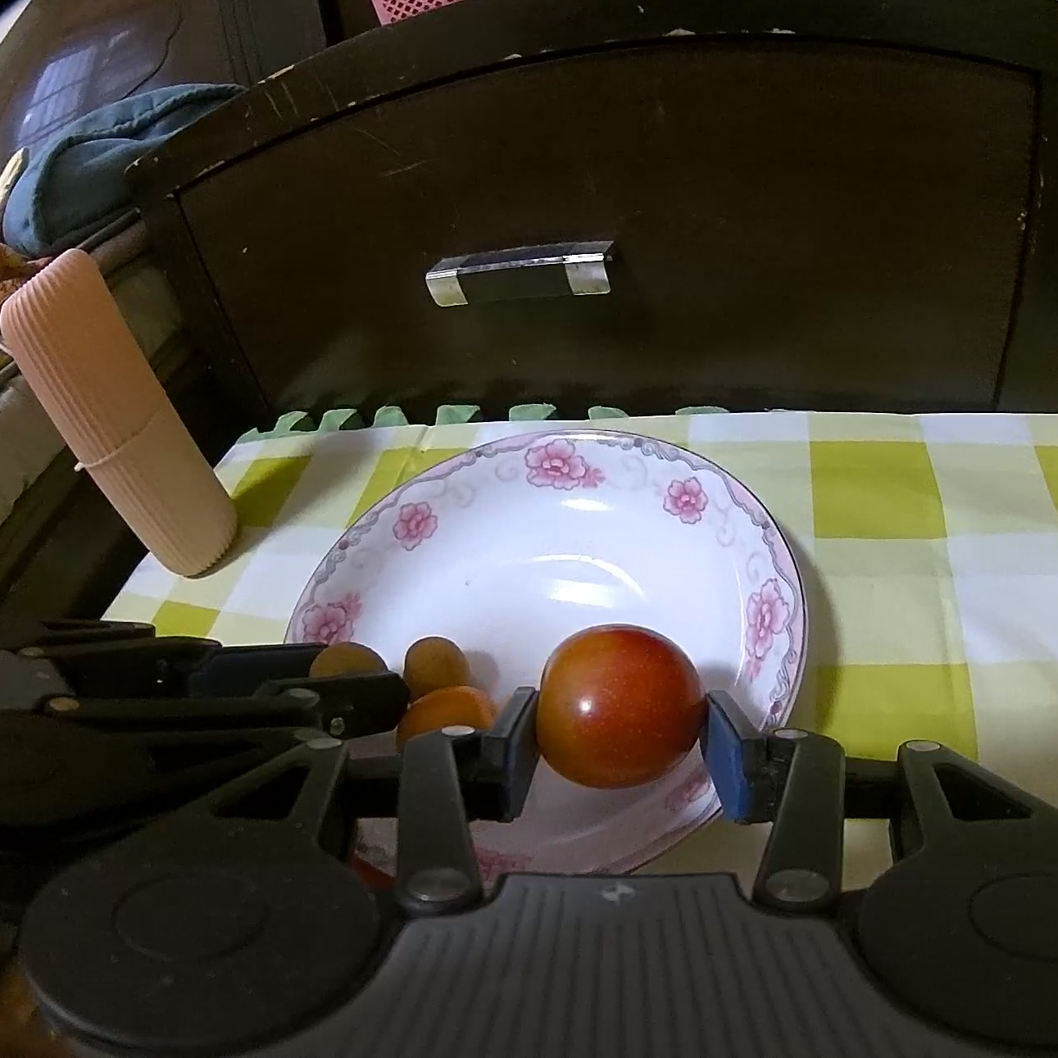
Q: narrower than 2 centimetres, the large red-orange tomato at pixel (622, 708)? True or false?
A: False
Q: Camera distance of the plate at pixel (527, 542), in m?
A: 0.248 metres.
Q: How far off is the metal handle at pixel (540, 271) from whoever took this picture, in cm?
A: Maybe 24.6 centimetres.
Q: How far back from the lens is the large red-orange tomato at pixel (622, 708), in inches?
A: The depth is 4.8 inches.
